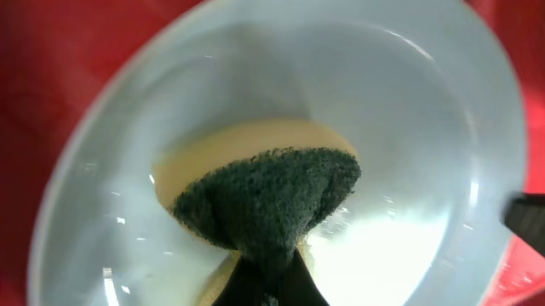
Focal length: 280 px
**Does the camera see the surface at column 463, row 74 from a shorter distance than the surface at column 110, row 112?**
No.

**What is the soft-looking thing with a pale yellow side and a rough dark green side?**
It looks like a kitchen sponge with a scouring layer.

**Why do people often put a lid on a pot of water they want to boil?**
A lid keeps the heat in, so the water boils sooner.

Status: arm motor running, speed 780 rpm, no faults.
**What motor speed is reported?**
780 rpm

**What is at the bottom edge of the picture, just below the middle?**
The dark tips of a gripper

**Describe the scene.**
A close-up view from above shows a two-toned sponge bent in the grip of a dark tool over a shiny, pale plate. The plate rests on a red surface, and part of another dark object shows at the right edge.

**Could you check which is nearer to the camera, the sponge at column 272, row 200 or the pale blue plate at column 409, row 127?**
The sponge.

